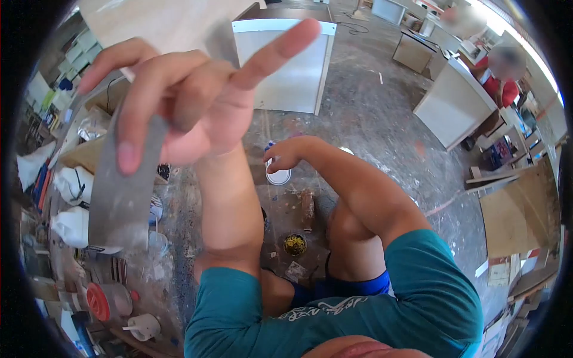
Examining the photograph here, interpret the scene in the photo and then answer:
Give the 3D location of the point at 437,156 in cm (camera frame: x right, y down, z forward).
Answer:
(102.6, -18.9, 98.1)

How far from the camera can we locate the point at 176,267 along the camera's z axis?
0.479 meters

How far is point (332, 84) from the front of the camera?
45.05 inches

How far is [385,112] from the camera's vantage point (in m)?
1.101

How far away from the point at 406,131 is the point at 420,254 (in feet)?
3.762

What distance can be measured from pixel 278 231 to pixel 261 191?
20.5 centimetres

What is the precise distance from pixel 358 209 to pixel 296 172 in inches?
24.03

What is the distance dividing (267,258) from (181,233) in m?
0.386

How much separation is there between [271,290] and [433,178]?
1131mm

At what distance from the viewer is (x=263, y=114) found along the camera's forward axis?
105.7cm

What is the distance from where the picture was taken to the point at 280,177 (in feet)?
2.506

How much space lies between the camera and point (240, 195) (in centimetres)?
22.9

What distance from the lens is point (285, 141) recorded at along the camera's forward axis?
0.394 meters

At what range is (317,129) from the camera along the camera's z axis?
3.302 ft

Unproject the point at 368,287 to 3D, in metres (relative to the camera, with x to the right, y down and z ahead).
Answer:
(0.186, 0.254, 0.365)

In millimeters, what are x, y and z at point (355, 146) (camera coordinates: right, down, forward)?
(354, -206, 977)

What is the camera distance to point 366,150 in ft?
3.190
